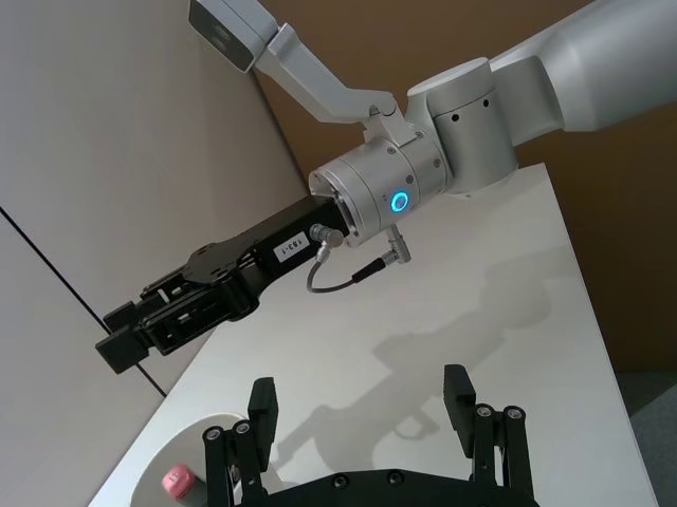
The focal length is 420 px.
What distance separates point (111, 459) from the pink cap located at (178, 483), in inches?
10.1in
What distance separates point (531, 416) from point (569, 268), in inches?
8.1in
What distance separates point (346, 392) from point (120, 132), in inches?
17.2in
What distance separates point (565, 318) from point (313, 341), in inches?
11.2in
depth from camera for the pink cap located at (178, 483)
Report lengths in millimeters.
270mm
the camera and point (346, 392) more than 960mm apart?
nope
